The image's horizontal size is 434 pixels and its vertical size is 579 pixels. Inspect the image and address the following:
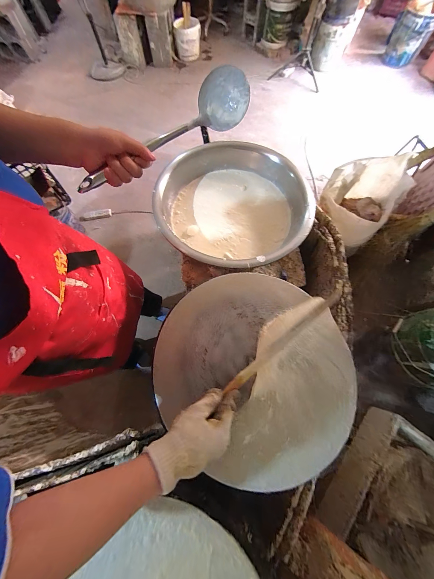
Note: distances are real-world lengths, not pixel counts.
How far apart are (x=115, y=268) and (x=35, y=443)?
781mm

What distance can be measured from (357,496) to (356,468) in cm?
8.4

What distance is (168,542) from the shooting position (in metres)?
0.378

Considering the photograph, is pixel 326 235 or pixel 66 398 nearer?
pixel 326 235

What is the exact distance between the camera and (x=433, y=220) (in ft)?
3.614

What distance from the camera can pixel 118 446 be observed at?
0.500 metres

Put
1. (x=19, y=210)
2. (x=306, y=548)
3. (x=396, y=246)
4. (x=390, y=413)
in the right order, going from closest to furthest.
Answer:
(x=19, y=210), (x=306, y=548), (x=390, y=413), (x=396, y=246)

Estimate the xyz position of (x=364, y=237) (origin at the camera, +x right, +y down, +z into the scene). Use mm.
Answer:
(583, -218, 942)

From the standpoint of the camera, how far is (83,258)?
1.397 feet

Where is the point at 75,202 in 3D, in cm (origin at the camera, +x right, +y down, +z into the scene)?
(-109.3, -68.2, 162.9)

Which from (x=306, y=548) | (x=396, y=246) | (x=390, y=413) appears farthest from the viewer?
(x=396, y=246)

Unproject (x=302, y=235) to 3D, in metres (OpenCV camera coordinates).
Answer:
(0.247, -0.166, 0.683)

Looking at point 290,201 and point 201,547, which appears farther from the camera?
point 290,201

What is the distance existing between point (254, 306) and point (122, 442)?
412 mm

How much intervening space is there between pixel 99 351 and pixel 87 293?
0.184 metres

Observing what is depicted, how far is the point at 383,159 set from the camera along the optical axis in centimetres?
88.2

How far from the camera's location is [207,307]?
499 mm

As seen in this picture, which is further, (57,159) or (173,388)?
(173,388)

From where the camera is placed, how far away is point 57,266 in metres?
0.304

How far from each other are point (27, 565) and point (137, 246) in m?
1.456

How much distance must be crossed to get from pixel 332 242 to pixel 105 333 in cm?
72.7

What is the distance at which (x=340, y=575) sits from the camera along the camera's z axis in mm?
508

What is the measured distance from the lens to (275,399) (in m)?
0.439
